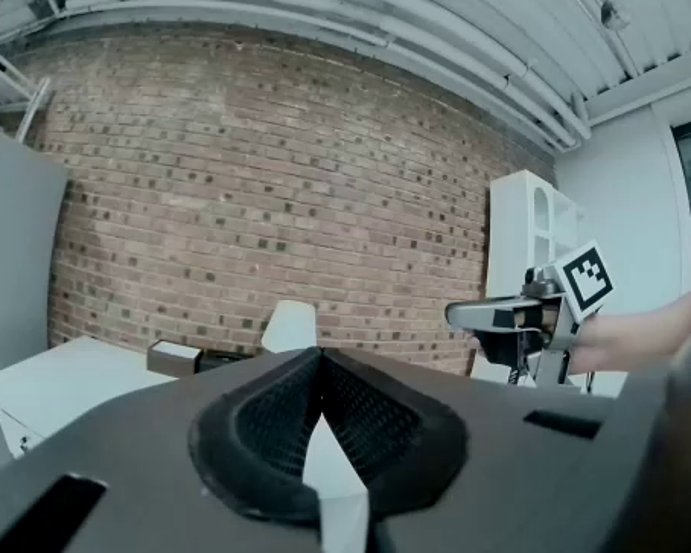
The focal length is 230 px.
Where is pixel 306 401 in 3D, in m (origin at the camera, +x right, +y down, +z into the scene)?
(-0.017, 0.059, 0.103)

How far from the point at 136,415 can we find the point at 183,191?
1059 mm

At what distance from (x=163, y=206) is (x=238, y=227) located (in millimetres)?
352

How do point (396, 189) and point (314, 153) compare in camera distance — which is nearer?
point (314, 153)

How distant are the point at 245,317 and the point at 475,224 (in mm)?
1378

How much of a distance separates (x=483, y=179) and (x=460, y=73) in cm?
71.3

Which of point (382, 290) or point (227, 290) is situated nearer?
point (227, 290)

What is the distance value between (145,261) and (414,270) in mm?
1274

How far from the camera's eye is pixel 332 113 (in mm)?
975

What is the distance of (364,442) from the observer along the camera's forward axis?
3.38 inches

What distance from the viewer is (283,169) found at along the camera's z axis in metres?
0.927

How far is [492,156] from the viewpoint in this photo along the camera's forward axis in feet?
4.488

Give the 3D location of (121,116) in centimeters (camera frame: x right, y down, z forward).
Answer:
(-108.1, -73.1, 62.7)

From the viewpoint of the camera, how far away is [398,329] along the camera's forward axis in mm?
1178

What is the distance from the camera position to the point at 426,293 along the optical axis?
1.220m

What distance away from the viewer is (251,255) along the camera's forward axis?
92.0 cm

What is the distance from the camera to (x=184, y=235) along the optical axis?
0.818 meters

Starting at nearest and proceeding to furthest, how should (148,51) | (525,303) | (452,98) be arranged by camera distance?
(525,303) < (148,51) < (452,98)

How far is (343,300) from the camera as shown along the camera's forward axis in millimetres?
1070

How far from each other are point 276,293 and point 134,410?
0.952 meters

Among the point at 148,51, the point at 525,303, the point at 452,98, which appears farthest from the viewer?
the point at 452,98

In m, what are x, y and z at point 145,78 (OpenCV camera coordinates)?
(-1.008, -0.969, 0.631)

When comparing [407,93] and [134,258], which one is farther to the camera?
[407,93]
